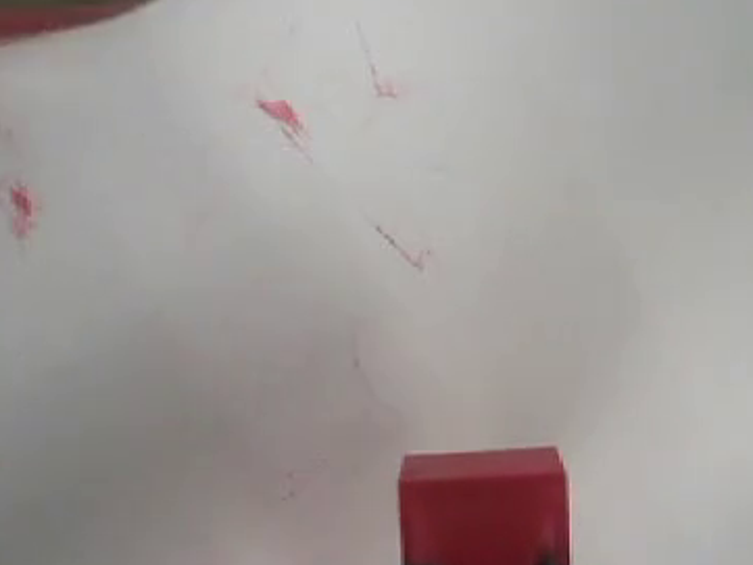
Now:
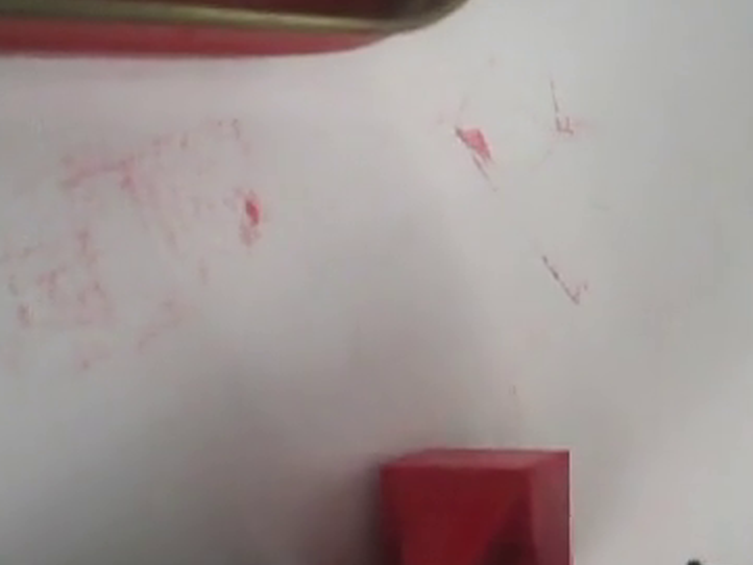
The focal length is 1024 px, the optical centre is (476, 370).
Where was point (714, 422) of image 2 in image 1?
[592, 377]
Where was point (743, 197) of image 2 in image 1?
[605, 149]
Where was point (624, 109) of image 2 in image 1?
[457, 69]
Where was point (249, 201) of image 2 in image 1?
[17, 192]
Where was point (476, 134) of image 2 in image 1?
[282, 104]
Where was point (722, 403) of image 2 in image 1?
[600, 357]
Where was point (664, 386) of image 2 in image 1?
[531, 346]
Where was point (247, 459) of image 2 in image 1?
[43, 457]
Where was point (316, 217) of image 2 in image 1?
[101, 204]
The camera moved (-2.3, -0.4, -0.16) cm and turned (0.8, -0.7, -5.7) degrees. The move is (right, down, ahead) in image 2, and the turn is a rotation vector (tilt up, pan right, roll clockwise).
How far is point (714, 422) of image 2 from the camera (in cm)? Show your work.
In image 1: (592, 377)
Lens distortion: small
Without the rotation = (592, 377) rotated by (-0.8, 0.7, 5.7) degrees = (603, 403)
Disparity in x = 603 − 714 = -111 px
Pixels from centre = 603 − 476 = 127 px
Depth = (focal length × move right − pixels from centre × move ahead) / disparity = (1024 × (-2.3) − 127 × (-0.16)) / (-111) = (-2355.2 − (-20.32)) / (-111) = -2334.88 / (-111) = 21.0 cm
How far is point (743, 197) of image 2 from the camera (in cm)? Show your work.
In image 1: (605, 149)
Lens distortion: small
Without the rotation = (605, 149) rotated by (-0.8, 0.7, 5.7) degrees = (638, 178)
Disparity in x = 638 − 743 = -105 px
Pixels from centre = 638 − 476 = 162 px
Depth = (focal length × move right − pixels from centre × move ahead) / disparity = (1024 × (-2.3) − 162 × (-0.16)) / (-105) = (-2355.2 − (-25.92)) / (-105) = -2329.28 / (-105) = 22.2 cm
